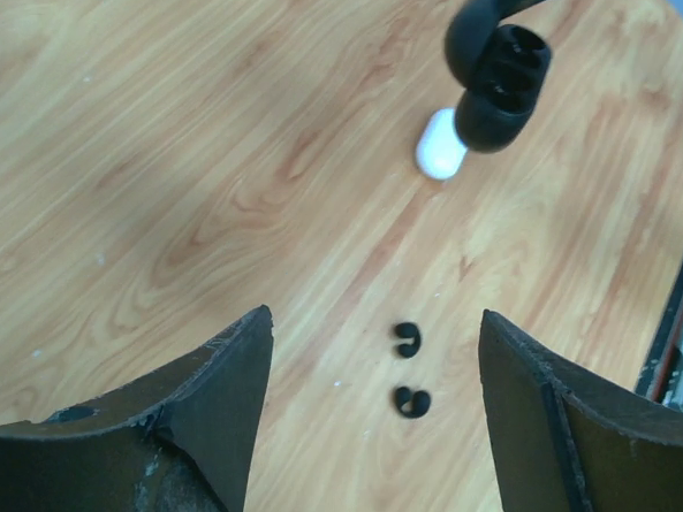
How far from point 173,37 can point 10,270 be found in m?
0.20

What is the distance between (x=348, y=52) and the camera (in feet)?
1.40

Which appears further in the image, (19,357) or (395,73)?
(395,73)

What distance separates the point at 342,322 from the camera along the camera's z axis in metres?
0.36

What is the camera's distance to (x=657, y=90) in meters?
0.56

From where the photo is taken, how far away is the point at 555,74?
50.8 centimetres

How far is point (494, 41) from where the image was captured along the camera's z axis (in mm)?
157

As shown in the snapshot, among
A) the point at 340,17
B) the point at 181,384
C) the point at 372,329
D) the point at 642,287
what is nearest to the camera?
the point at 181,384

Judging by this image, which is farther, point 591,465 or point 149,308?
point 149,308

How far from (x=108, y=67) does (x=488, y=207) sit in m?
0.32

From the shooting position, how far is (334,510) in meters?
0.33

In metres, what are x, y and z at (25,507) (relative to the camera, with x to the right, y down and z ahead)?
(-0.031, 0.025, 0.051)

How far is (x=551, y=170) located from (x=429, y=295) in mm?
192

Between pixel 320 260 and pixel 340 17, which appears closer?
pixel 320 260

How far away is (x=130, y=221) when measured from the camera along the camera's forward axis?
33.7 cm

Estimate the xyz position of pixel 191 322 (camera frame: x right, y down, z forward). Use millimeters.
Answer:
(-97, 44, 333)

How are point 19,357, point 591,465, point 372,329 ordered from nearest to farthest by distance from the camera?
1. point 591,465
2. point 19,357
3. point 372,329

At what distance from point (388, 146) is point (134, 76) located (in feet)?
0.64

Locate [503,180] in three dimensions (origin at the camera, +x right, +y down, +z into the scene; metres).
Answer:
(0.150, -0.070, 0.449)

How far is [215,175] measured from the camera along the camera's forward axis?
1.191 ft

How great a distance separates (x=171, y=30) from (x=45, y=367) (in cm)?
25.0

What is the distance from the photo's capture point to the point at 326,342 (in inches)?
14.09

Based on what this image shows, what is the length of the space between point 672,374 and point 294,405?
14.81 inches
